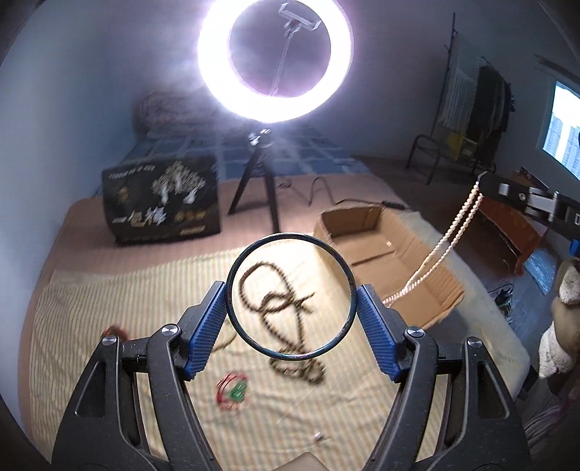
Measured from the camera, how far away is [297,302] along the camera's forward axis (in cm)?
32.2

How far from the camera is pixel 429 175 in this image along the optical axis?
168.0 cm

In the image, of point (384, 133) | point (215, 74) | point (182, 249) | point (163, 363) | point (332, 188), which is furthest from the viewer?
point (384, 133)

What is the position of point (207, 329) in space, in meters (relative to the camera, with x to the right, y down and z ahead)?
(-0.034, 0.041, 0.081)

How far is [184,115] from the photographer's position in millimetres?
900

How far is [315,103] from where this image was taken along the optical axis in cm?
35.0

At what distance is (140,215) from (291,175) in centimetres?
45.8

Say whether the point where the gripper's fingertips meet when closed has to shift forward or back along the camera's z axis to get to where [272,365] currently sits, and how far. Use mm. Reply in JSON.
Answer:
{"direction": "forward", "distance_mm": 111}

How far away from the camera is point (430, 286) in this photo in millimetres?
344

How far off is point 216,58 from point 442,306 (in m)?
0.535

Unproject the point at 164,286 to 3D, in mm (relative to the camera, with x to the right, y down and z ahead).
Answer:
(-198, 90, 307)

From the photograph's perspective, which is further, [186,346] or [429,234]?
[429,234]

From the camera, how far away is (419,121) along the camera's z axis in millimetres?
1727

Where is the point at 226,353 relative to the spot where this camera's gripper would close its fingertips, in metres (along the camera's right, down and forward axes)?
(-0.080, 0.123, 0.115)

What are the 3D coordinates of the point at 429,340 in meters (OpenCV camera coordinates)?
(0.051, 0.040, 0.062)

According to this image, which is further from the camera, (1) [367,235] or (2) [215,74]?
(1) [367,235]

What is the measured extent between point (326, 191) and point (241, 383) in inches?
20.20

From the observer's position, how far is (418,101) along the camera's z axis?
1.585 meters

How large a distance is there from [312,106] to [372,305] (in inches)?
14.32

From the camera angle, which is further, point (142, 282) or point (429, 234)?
point (429, 234)

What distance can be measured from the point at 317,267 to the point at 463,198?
2.028 meters

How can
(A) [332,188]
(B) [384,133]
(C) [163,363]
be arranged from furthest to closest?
(B) [384,133] → (A) [332,188] → (C) [163,363]

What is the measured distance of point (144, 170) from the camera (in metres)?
0.328

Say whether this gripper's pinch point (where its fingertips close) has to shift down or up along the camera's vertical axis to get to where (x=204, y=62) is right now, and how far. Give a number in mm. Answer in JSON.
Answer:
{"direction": "up", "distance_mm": 268}

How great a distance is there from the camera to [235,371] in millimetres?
229

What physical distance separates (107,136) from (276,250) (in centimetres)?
79.4

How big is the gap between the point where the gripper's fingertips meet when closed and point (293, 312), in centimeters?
19.6
